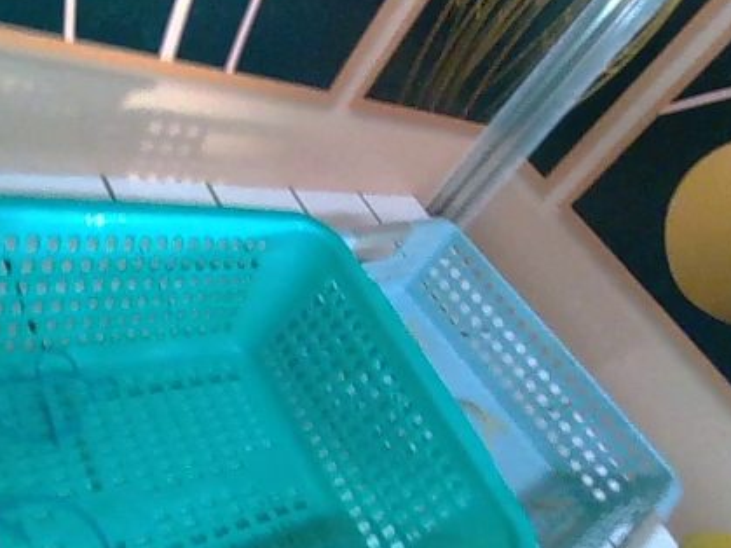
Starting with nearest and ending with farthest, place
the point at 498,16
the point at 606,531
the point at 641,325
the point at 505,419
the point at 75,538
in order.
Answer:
the point at 75,538 → the point at 606,531 → the point at 505,419 → the point at 498,16 → the point at 641,325

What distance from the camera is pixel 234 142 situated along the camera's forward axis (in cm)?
59.0

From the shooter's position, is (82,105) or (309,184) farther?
(309,184)

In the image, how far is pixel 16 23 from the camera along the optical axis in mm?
408

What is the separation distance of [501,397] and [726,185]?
0.970 feet

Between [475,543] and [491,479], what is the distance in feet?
0.118

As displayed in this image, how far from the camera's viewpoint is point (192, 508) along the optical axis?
379 millimetres

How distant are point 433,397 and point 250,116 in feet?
0.980

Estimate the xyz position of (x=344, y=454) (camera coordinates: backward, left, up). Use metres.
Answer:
(-0.435, 0.014, -0.116)

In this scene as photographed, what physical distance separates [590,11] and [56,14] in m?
0.522

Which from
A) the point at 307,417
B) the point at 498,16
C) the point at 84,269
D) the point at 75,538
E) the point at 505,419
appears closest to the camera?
the point at 75,538

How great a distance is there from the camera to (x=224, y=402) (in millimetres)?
446

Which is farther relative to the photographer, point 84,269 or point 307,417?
point 307,417

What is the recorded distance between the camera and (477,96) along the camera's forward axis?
741 mm

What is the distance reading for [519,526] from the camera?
1.203ft

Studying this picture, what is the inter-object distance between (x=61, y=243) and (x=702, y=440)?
2.051 ft

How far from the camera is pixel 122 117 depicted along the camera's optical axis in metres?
0.505

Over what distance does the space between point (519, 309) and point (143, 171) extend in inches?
13.26

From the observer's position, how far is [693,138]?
0.694 metres

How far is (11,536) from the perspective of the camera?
0.313 m

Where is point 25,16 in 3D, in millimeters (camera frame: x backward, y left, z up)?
(-408, 205, 155)

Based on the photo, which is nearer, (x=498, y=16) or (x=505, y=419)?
(x=505, y=419)

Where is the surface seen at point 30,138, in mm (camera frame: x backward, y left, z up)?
(-473, 235, 95)
